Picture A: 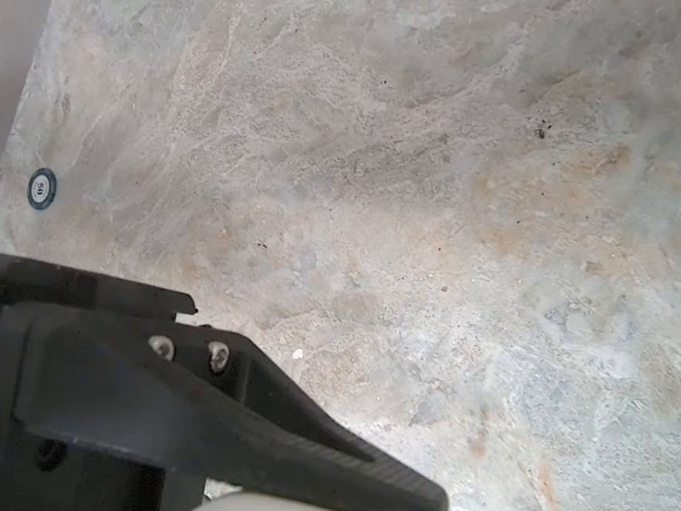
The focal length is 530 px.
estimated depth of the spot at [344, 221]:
39 cm
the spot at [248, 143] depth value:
43 cm
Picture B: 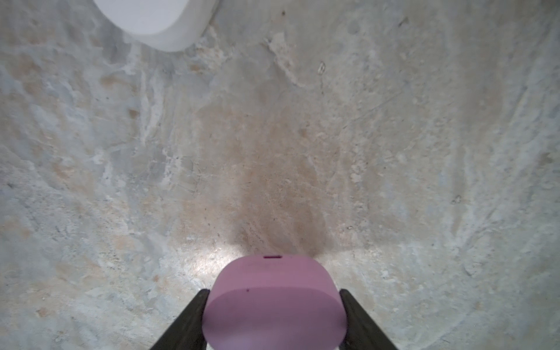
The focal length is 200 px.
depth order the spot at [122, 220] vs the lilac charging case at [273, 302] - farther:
The spot at [122, 220]
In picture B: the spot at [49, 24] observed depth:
9 cm
